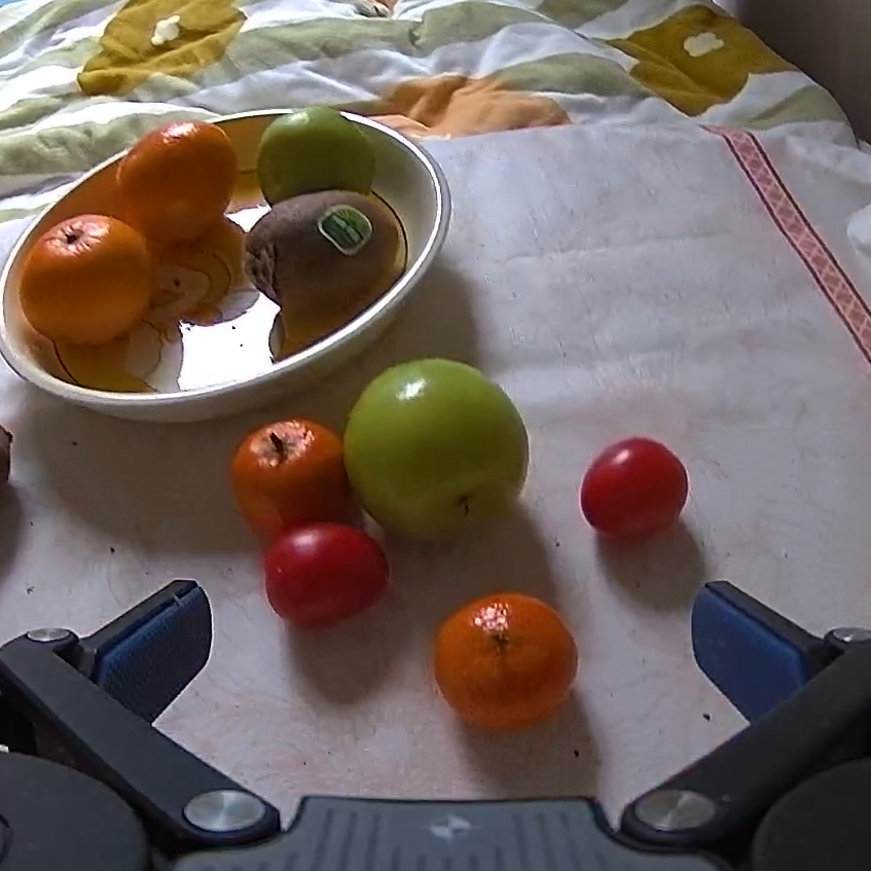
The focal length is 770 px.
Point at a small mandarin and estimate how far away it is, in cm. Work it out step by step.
Pixel: (506, 660)
Endpoints: (437, 686), (574, 640)
Size in pixels = sqrt((574 - 437)^2 + (686 - 640)^2) = 145 px
Actual size ≈ 3.7 cm
Depth = focal length * actual size / size in pixels = 770 * 3.7 / 145 = 19.6 cm
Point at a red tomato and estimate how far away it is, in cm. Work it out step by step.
Pixel: (326, 573)
Endpoints: (263, 583), (387, 564)
Size in pixels = sqrt((387 - 263)^2 + (583 - 564)^2) = 125 px
Actual size ≈ 3.6 cm
Depth = focal length * actual size / size in pixels = 770 * 3.6 / 125 = 22.2 cm
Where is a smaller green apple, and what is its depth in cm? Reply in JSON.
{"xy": [316, 153], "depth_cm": 30.9}
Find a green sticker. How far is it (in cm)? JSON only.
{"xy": [346, 227], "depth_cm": 27.6}
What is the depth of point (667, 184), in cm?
36.2
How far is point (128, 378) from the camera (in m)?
0.28
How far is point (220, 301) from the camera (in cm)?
31.2
